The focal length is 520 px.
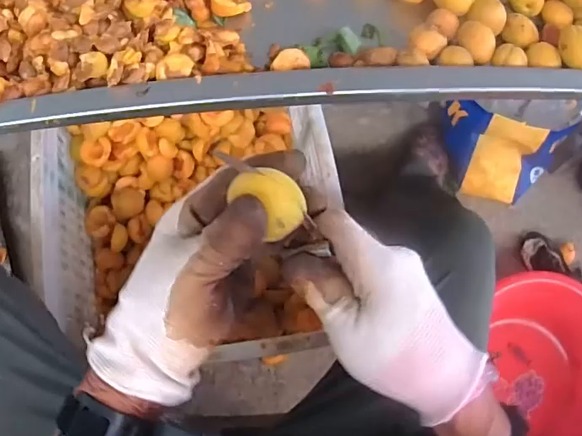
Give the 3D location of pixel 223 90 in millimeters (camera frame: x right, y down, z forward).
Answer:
(-55, -106, 419)

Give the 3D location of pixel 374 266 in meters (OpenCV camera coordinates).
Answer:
(0.043, 0.025, 0.264)

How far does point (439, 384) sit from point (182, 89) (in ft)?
1.004

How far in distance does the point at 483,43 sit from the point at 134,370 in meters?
0.443

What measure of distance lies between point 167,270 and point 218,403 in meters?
0.596

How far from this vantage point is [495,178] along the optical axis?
2.927 ft

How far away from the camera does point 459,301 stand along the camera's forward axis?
439 mm

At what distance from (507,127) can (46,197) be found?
0.675m

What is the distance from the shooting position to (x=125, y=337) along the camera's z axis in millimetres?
265

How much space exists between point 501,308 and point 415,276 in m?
0.695

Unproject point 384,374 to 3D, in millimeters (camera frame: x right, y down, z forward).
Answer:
(51, 81, 261)

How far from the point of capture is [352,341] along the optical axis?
0.859 feet

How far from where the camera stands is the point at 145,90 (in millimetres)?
420

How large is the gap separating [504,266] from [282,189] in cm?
78.1

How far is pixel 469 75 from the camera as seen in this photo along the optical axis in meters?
0.470

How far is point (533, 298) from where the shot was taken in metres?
0.879

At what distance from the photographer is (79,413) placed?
10.28 inches

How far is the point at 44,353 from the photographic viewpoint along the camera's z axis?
1.379ft
